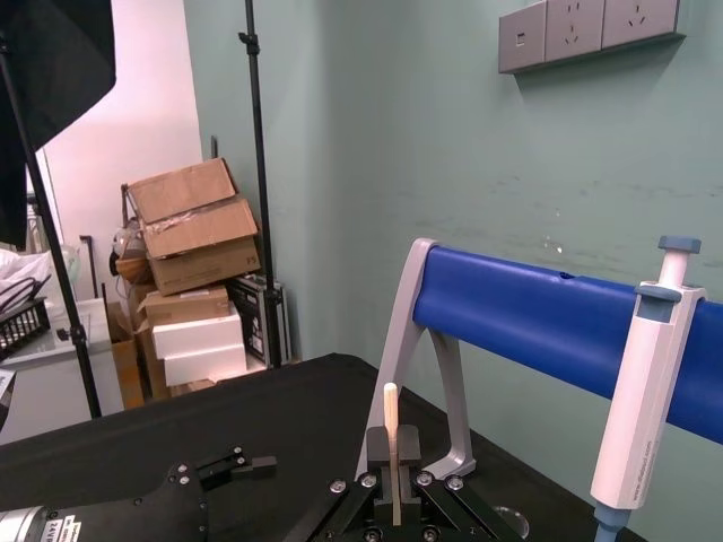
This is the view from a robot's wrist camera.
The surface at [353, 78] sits 114.6 cm from the camera.
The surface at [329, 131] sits 128.7 cm from the camera.
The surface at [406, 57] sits 97.0 cm from the camera.
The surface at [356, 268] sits 129.7 cm from the camera.
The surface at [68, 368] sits 102.7 cm from the camera.
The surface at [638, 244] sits 63.7 cm from the camera.
